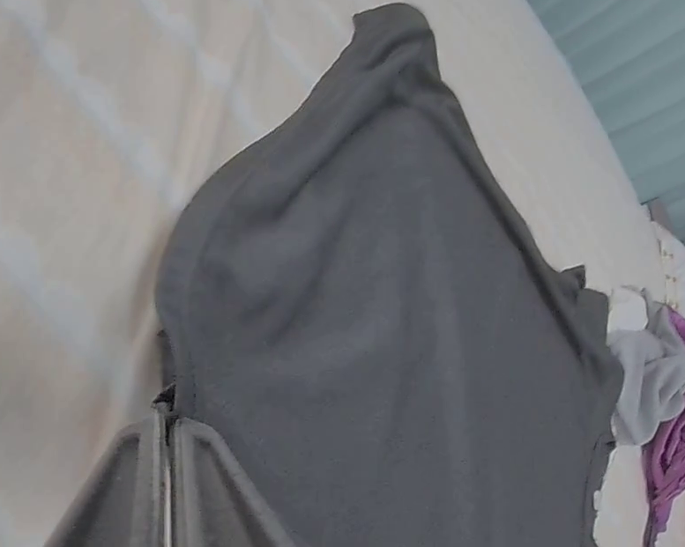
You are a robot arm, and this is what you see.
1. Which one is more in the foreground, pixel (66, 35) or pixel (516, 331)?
pixel (66, 35)
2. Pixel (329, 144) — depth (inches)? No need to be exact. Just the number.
10
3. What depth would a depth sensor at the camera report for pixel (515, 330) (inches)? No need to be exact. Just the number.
15
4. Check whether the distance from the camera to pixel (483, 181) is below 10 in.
no
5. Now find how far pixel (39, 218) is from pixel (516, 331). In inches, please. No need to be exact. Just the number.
14
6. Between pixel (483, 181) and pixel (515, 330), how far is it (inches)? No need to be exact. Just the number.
5
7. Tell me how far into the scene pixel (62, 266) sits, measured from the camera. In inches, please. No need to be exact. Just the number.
6
